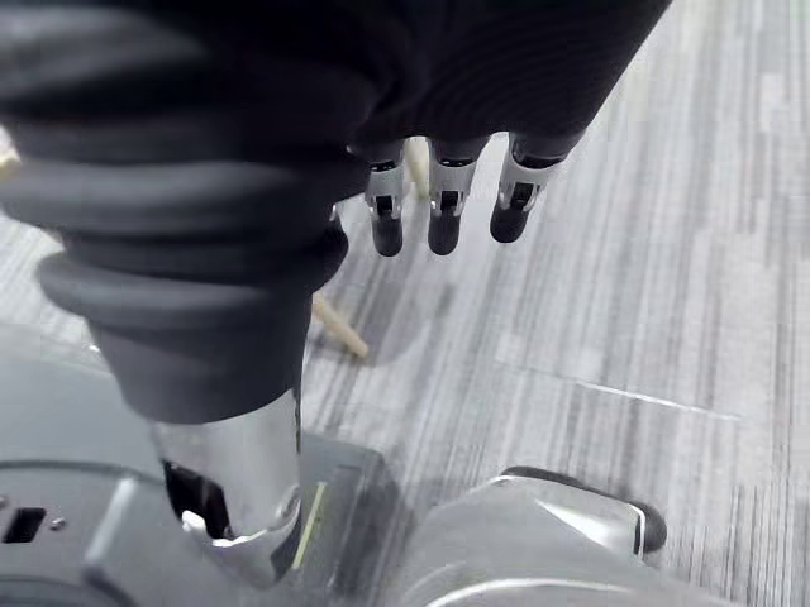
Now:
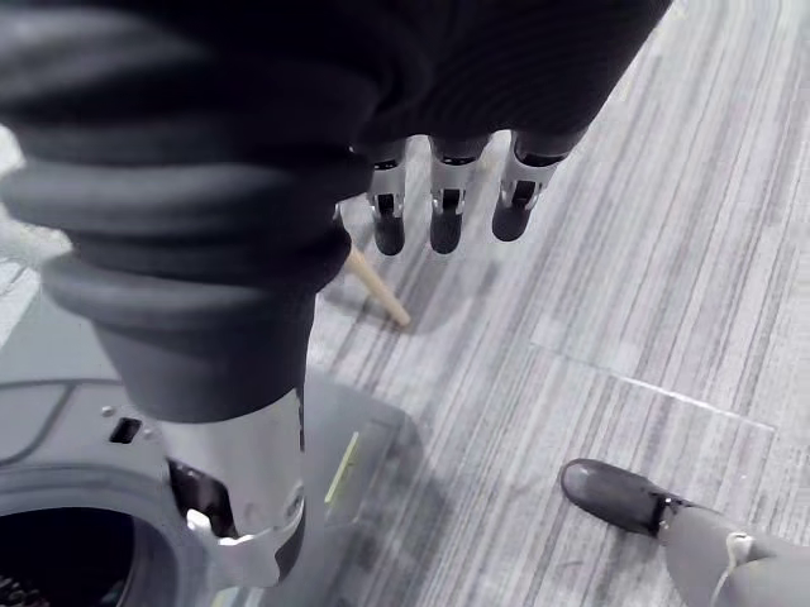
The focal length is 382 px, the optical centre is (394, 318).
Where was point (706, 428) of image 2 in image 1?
[676, 426]
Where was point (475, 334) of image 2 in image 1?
[438, 358]
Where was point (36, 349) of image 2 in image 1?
out of view
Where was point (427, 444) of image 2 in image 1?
[401, 483]
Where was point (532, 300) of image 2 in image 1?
[490, 317]
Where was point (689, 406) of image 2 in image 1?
[656, 406]
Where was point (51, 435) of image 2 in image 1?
out of view
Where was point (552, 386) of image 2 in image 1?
[522, 403]
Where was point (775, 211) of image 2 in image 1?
[702, 217]
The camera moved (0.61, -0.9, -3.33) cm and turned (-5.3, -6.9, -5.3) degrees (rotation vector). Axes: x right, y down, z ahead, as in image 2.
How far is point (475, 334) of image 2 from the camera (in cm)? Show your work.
In image 1: (438, 358)
Lens distortion: small
Corrected for the turn = (438, 358) rotated by (5.3, 6.9, 5.3) degrees = (483, 329)
Shift in x = 483 - 475 = 8 px, too small to triangulate
Estimated depth ≈ 65.7 cm
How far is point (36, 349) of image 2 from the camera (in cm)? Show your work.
In image 1: out of view, so can't triangulate
Estimated depth ≈ 19.7 cm
